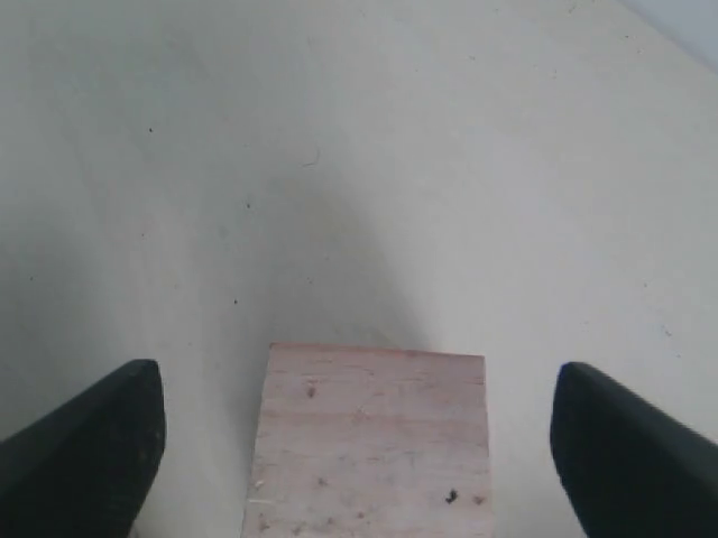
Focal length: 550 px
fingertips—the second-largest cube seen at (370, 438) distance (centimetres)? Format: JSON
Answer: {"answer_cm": 2.7}
